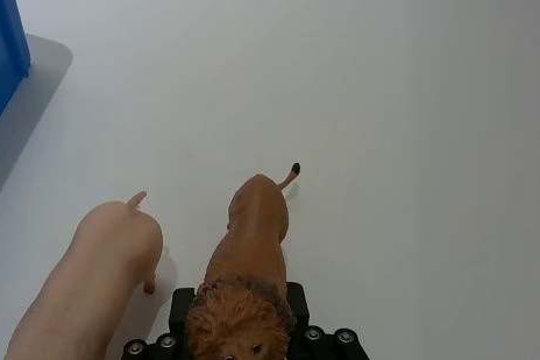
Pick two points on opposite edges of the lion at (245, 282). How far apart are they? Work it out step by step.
True size ≈ 2.7 cm
Opposite edges: (202, 281), (285, 283)
Apparent size = √((285 − 202)² + (283 − 281)²) = 83 px
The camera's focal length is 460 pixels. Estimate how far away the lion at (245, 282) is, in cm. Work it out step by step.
Depth = focal length × true size ÷ apparent size = 460 × 2.7 ÷ 83 = 15.0 cm
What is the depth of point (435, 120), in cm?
27.8
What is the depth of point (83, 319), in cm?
14.4
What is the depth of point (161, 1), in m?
0.307
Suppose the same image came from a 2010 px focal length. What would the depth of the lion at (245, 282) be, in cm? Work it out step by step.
Depth = focal length × true size ÷ apparent size = 2010 × 2.7 ÷ 83 = 65.4 cm
